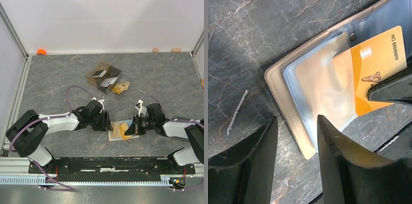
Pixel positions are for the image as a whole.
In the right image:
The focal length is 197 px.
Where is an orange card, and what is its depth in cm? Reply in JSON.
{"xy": [375, 61], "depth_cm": 15.8}
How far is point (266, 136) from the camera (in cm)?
10.1
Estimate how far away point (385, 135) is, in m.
0.271
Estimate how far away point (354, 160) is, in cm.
7.0
